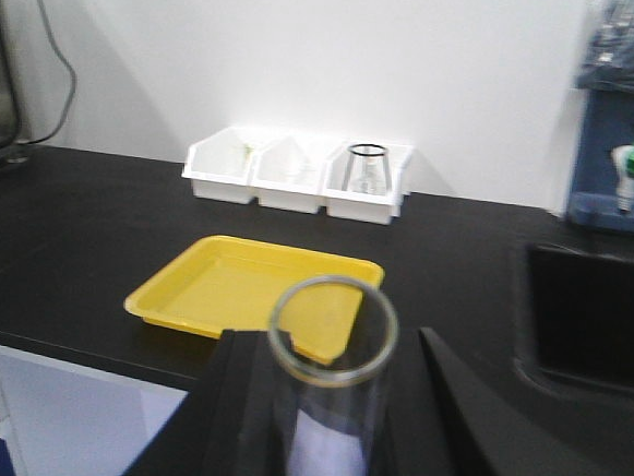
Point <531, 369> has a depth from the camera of 70.4 centimeters.
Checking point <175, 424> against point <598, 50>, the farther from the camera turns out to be point <598, 50>.
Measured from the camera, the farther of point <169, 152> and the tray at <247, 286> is point <169, 152>.
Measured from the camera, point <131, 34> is 133.7 centimeters away.
